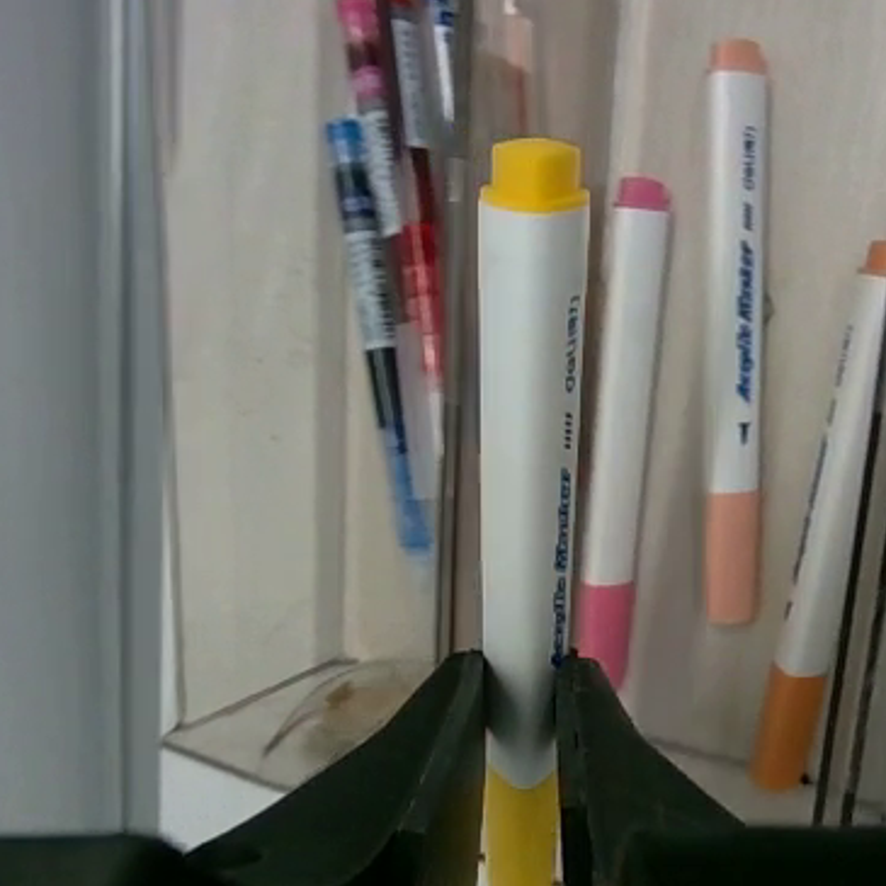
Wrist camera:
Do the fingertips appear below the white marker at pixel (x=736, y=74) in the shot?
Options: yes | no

yes

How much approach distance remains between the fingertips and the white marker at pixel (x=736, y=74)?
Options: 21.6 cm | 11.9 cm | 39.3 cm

11.9 cm

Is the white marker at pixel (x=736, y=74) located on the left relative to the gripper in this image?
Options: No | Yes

No

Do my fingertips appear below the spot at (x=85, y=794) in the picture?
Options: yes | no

no

